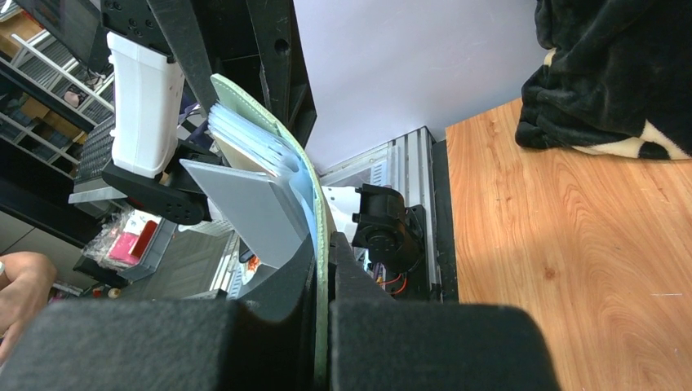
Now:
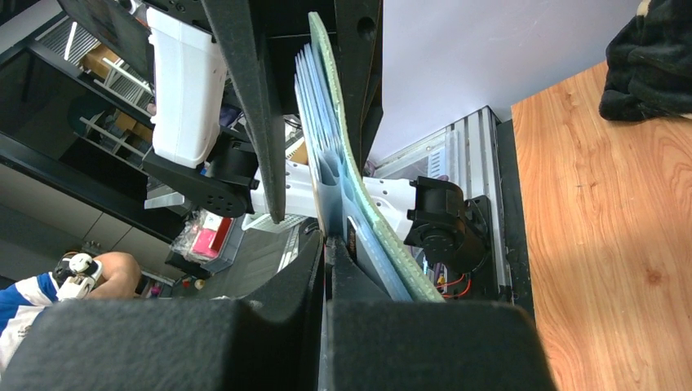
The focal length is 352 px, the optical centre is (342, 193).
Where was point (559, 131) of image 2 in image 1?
[483, 153]
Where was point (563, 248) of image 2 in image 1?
[484, 251]
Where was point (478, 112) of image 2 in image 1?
[417, 130]
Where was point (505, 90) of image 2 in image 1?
[441, 114]
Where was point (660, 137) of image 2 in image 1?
[557, 163]
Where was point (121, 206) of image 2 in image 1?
[21, 203]
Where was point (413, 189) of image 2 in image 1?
[358, 195]
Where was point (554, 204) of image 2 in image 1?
[478, 214]
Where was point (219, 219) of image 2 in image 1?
[143, 223]
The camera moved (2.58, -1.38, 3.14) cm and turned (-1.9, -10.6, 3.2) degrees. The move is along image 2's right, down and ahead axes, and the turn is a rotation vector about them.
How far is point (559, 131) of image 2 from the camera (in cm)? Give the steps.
In image 1: (483, 153)
Lens distortion: small
Corrected for the turn = (483, 153) rotated by (1.9, 10.6, -3.2) degrees = (563, 126)
Disparity in y = 126 - 131 = -5 px, too small to triangulate
Estimated depth: about 51.0 cm
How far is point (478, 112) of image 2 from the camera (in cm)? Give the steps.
In image 1: (417, 130)
Lens distortion: small
Corrected for the turn = (417, 130) rotated by (1.9, 10.6, -3.2) degrees = (485, 107)
Disparity in x = 485 - 478 = 7 px, too small to triangulate
Estimated depth: about 66.6 cm
